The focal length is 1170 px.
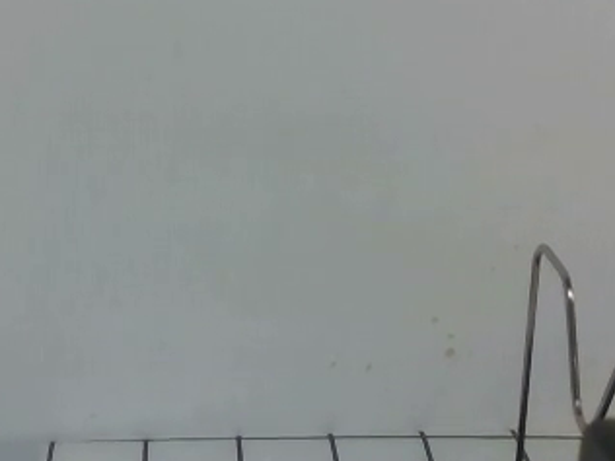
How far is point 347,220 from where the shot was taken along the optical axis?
0.585 metres

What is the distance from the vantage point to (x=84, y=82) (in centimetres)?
53.6

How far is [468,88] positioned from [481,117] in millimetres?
17

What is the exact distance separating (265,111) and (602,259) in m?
0.192

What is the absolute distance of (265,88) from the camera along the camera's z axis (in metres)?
0.550

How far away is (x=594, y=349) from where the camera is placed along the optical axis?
2.081ft

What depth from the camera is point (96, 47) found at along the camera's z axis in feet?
1.741

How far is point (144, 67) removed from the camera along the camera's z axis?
0.537 metres

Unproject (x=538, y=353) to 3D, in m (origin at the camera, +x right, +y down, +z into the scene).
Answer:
(0.120, 0.064, 0.631)

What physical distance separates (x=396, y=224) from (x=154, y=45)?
15.1 centimetres

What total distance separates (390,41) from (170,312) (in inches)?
6.86

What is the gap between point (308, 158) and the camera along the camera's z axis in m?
0.568

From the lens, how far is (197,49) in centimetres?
53.8

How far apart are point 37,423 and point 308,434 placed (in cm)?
14.4

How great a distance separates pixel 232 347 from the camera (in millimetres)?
608

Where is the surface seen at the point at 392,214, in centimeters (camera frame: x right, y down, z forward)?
(4.2, -0.8, 58.7)

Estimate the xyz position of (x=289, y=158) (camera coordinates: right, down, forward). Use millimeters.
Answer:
(-9, -35, 567)

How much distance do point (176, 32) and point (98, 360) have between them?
17.9 cm
